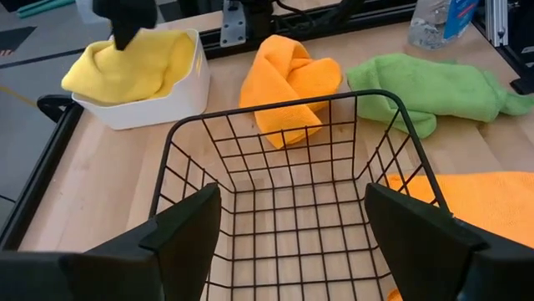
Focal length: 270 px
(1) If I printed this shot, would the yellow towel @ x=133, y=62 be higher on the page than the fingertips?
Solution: Yes.
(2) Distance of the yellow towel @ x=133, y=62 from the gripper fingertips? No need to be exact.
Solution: 43 centimetres from the fingertips.
